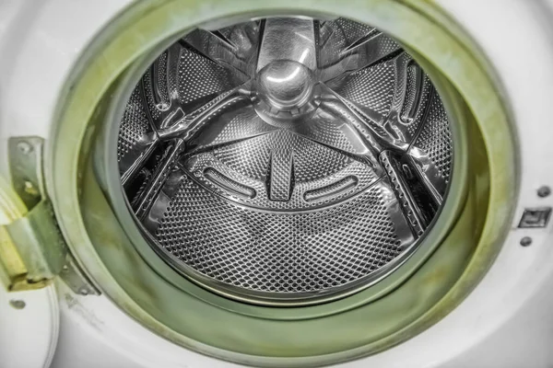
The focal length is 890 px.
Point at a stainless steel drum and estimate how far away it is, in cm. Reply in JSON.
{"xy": [286, 158], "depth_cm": 88.1}
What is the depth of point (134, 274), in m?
0.711
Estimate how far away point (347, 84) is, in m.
0.858
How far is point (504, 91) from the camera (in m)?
0.628
